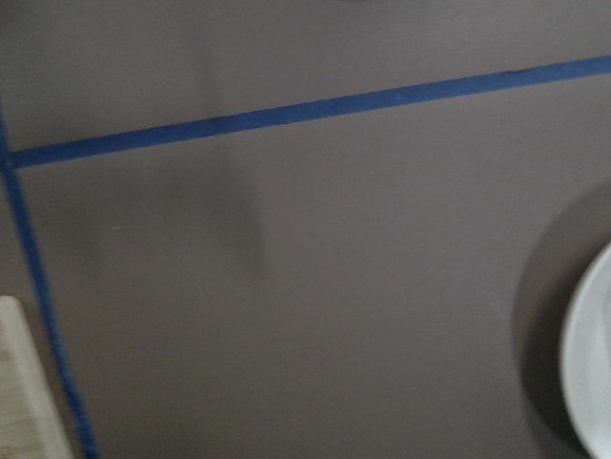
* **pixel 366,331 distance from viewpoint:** 280 millimetres.
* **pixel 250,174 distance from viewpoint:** 266 millimetres.
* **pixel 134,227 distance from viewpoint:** 267 millimetres.
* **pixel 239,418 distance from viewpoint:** 282 millimetres.
